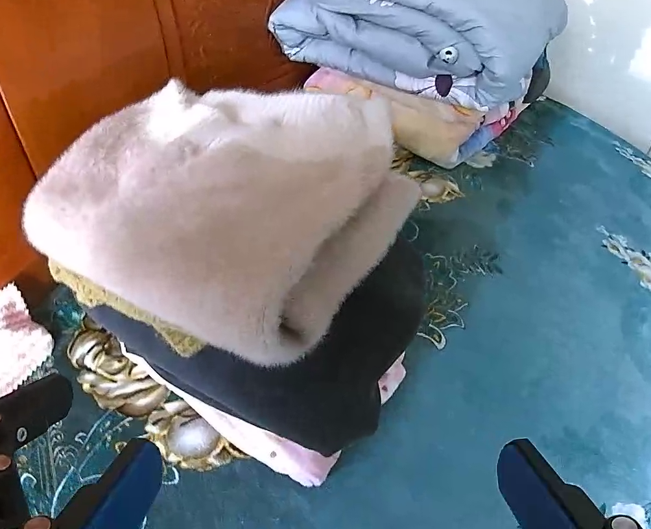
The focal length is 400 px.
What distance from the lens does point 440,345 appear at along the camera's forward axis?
504mm

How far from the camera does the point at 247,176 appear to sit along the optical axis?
10.48 inches

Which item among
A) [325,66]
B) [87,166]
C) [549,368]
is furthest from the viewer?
[325,66]

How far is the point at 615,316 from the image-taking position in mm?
543

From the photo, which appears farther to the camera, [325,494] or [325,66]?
[325,66]

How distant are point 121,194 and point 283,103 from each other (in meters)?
0.152

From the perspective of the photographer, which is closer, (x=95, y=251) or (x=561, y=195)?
(x=95, y=251)

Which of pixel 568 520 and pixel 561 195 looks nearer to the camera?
pixel 568 520

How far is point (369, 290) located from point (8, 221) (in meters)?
0.507

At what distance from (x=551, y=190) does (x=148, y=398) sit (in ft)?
2.830

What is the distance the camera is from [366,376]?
277 mm

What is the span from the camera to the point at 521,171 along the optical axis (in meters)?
0.820

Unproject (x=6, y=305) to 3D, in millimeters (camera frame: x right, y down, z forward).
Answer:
(-480, 40, 458)

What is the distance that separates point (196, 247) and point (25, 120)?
0.404m

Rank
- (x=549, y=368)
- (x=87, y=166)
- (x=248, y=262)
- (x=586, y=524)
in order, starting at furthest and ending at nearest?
(x=549, y=368)
(x=87, y=166)
(x=248, y=262)
(x=586, y=524)

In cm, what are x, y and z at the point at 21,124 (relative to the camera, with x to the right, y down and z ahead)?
(-39.6, -20.4, 39.3)

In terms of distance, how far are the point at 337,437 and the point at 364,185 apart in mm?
182

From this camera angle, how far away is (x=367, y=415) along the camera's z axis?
277 millimetres

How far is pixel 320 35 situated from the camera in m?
0.657

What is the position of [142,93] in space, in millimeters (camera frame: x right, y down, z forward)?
(-278, -274, 534)

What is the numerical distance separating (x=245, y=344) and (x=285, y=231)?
0.069 metres

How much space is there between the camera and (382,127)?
283mm

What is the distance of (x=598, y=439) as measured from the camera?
1.315 feet
